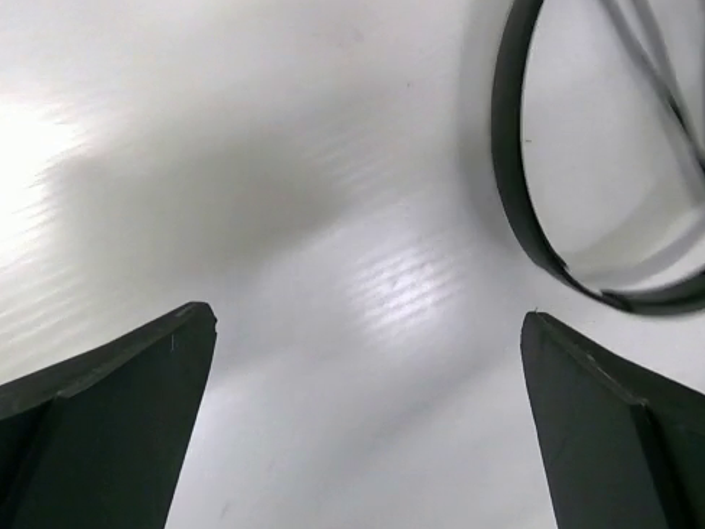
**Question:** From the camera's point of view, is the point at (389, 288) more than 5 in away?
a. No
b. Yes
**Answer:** b

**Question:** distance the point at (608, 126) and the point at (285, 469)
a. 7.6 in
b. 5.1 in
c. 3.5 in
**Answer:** a

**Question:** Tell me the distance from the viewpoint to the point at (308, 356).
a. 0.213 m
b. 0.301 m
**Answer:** a

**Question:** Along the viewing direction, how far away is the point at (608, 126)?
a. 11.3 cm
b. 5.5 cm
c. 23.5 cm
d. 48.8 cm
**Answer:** c

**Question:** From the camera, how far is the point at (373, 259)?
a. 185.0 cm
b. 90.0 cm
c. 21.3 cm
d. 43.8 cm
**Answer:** c

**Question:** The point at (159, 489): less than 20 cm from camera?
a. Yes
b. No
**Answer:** a

